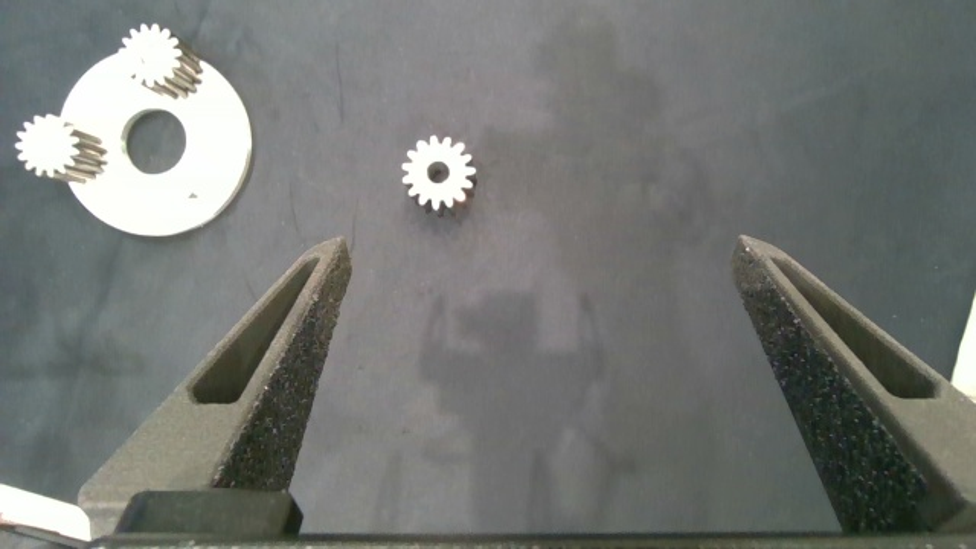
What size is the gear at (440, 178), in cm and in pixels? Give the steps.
Real size: about 4.7 cm
Edge pixels: (425, 143), (452, 206)
Apparent size = sqrt((452 - 425)^2 + (206 - 143)^2) = 69 px
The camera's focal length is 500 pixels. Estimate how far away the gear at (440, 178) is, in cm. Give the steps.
Depth = focal length * real size / apparent size = 500 * 4.7 / 69 = 34.1 cm
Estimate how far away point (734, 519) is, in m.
0.362
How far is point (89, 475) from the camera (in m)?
0.367
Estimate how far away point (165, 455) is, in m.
0.069
